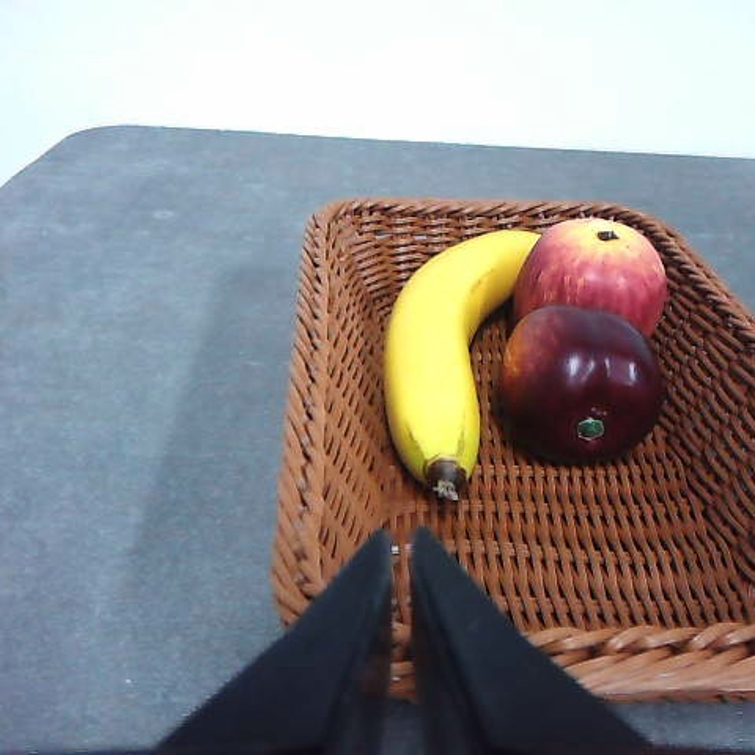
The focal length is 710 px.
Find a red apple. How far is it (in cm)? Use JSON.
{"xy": [595, 263], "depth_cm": 31.7}
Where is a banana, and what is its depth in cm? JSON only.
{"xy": [441, 307], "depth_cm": 32.0}
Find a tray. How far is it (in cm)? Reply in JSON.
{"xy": [713, 565], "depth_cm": 26.0}
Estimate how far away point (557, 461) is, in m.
0.290
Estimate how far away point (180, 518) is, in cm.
27.4
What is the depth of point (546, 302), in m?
0.323
